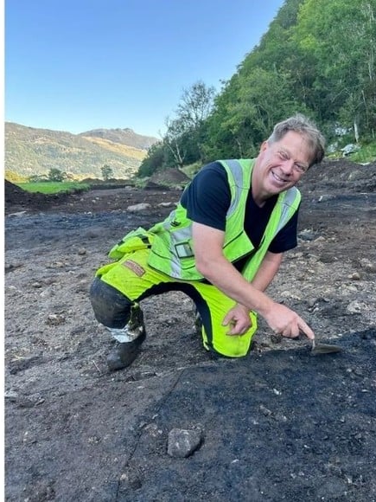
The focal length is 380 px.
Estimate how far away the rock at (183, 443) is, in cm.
93.6
